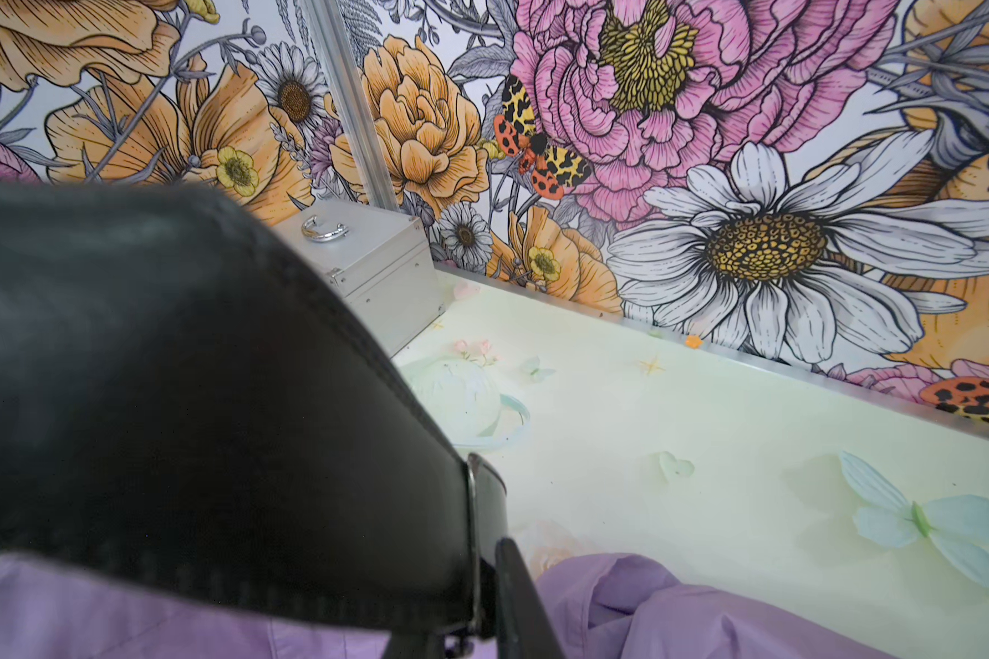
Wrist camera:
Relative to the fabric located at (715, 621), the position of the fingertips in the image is higher.
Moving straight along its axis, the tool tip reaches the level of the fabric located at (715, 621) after 8 centimeters.
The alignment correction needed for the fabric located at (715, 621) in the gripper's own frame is 16 centimeters to the right and 18 centimeters down.
